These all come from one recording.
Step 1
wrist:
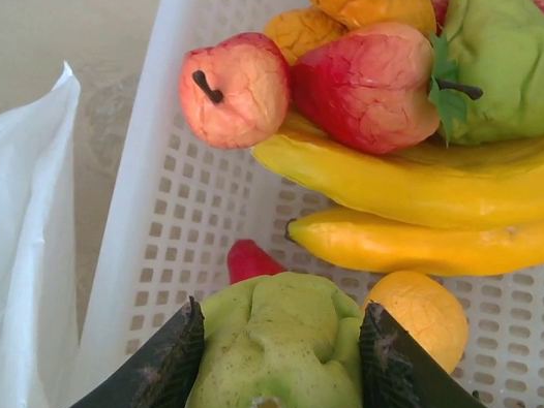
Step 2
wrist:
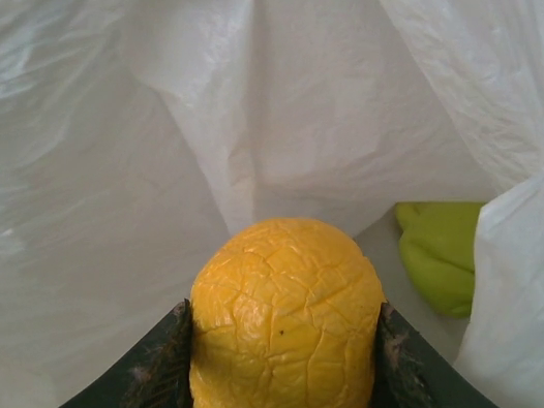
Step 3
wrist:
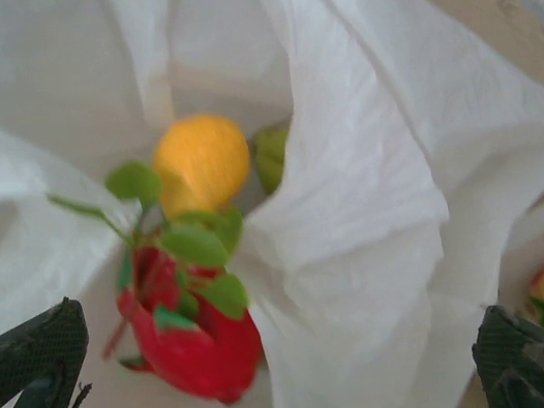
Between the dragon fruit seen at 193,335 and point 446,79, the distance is 7.1 in.
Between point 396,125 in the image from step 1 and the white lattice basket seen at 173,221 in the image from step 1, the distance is 4.5 in.
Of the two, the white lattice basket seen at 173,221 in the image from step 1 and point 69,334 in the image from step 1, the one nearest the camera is point 69,334 in the image from step 1.
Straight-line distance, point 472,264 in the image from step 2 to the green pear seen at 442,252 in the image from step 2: 0.6 in.
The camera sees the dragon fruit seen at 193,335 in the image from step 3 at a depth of 8.4 in.
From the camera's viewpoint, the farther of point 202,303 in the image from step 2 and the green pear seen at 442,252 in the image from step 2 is the green pear seen at 442,252 in the image from step 2.
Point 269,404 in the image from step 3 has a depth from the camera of 11.3 in.
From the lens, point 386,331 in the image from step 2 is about 3.1 in away.
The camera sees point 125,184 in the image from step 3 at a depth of 7.1 in.
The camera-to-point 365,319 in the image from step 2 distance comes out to 3.2 in.
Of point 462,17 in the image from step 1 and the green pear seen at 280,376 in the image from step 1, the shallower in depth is the green pear seen at 280,376 in the image from step 1.
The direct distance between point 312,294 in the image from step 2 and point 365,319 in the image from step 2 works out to 0.5 in.
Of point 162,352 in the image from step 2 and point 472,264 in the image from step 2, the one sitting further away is point 472,264 in the image from step 2.
